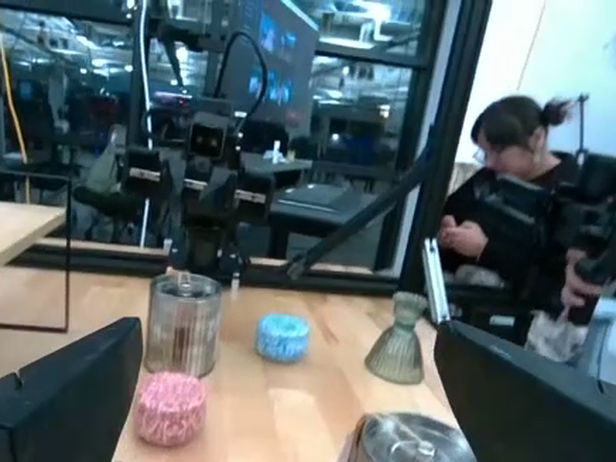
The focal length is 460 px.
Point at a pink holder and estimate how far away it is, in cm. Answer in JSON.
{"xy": [170, 411], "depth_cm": 35.4}
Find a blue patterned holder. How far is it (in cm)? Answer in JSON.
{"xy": [283, 329], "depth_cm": 52.4}
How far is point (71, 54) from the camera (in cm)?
337.4
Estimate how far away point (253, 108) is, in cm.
134.3
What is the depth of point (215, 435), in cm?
38.9
